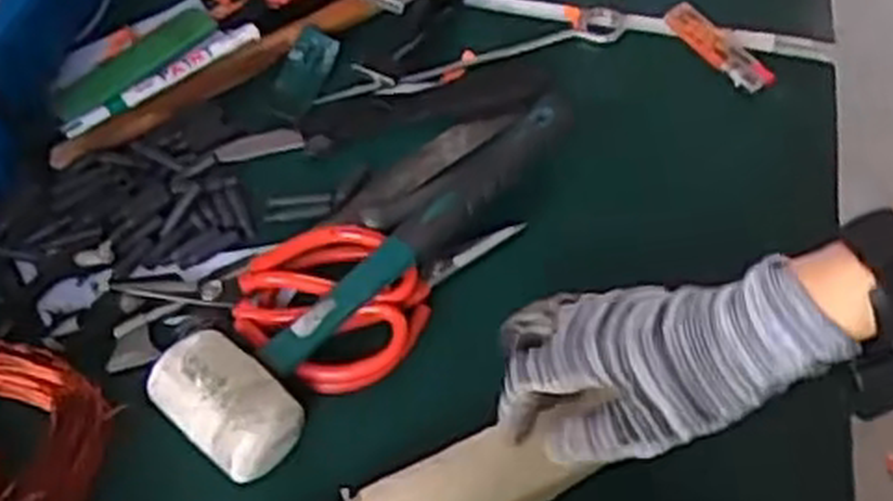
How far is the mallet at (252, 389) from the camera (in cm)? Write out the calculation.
Opposite edges: (200, 449), (556, 94)
Real size ≈ 27.7 cm
Apparent size = √((556 − 200)² + (449 − 94)²) = 503 px
Focal length ≈ 1040 px
Distance = focal length × real size ÷ apparent size = 1040 × 27.7 ÷ 503 = 57.3 cm
